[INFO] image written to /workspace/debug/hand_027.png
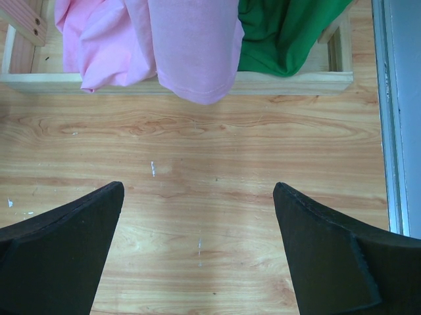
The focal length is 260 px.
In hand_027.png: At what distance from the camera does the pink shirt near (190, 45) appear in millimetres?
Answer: 200 mm
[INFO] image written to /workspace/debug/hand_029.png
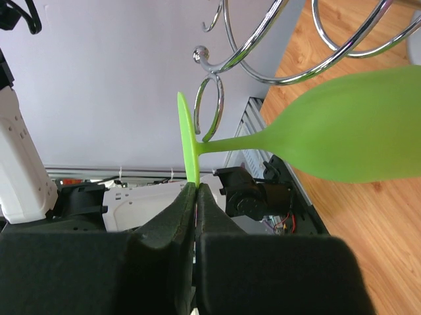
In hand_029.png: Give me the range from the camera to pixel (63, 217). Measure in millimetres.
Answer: 369 mm
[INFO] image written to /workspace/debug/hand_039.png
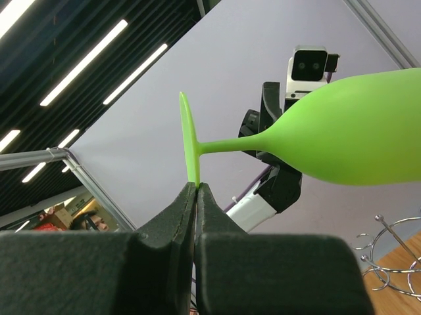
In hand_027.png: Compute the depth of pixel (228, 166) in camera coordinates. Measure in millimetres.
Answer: 424 mm
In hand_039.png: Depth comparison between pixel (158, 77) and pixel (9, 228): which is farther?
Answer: Pixel (9, 228)
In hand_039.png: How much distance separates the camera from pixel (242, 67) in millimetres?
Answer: 822 mm
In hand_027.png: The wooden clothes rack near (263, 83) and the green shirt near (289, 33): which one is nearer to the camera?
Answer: The green shirt
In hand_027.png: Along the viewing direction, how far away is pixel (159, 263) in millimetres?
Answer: 402 mm
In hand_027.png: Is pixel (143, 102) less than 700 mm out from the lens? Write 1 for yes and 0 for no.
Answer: 1
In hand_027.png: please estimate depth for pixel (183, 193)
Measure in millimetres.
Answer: 420 mm
